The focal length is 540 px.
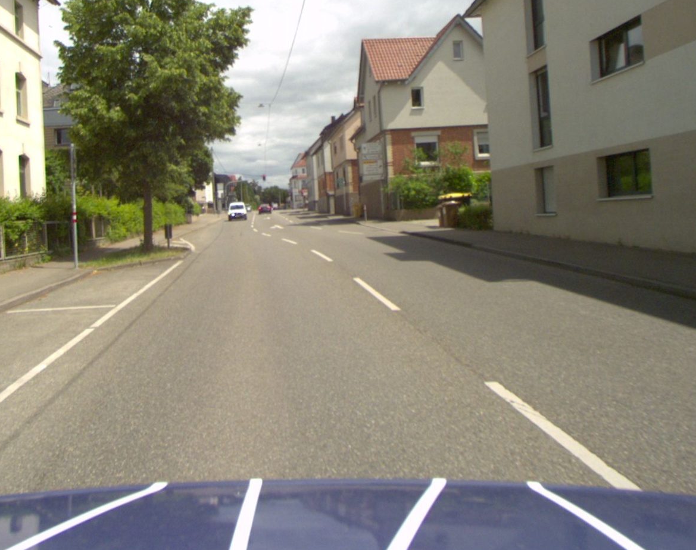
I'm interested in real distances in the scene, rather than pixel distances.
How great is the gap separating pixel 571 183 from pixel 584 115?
180 centimetres

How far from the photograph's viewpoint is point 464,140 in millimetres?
32744

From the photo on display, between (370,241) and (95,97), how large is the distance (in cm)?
998

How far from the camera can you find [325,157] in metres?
60.0

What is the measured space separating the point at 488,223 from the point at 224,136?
32.8 feet

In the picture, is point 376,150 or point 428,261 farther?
point 376,150

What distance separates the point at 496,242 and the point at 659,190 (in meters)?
4.47

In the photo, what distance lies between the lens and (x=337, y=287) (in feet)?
32.5

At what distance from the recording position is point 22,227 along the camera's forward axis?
42.3 feet

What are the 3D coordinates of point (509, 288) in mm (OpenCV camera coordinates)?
(2581, 166, 9762)

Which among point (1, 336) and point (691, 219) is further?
point (691, 219)

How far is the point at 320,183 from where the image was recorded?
6738 centimetres

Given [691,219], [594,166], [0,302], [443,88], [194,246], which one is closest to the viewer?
[0,302]

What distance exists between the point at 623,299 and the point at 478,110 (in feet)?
85.4

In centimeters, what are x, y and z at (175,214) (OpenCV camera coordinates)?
(-1280, -441, 3792)

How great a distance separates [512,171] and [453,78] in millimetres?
15871

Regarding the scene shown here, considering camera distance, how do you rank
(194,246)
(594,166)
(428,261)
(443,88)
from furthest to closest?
1. (443,88)
2. (194,246)
3. (594,166)
4. (428,261)

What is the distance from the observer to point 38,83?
23.6 m

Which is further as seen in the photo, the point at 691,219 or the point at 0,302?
the point at 691,219

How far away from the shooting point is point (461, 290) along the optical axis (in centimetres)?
950

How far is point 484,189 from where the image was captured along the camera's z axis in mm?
31900

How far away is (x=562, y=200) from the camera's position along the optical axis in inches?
620

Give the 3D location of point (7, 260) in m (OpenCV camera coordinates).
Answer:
(-8.79, -0.32, 12.72)
